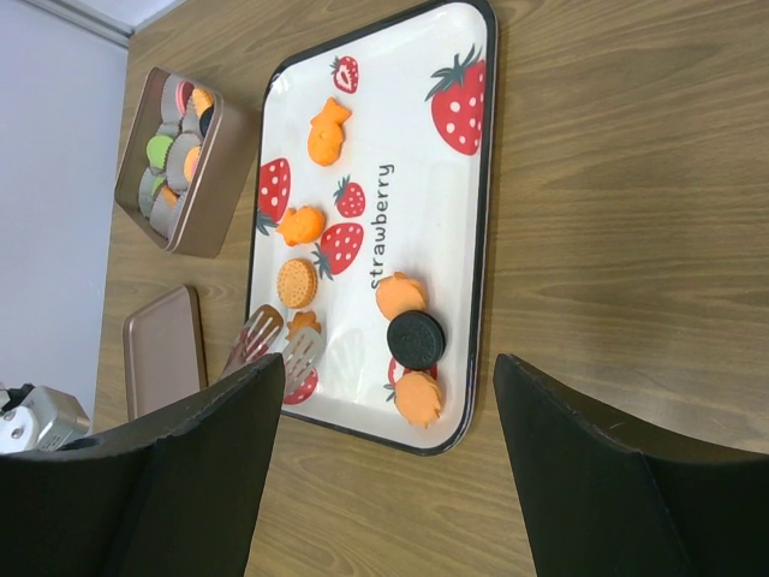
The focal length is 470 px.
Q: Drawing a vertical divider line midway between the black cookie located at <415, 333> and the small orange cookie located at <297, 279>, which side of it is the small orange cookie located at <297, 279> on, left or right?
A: Left.
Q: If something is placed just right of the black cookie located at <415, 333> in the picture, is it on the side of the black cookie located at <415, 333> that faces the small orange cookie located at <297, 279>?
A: No.
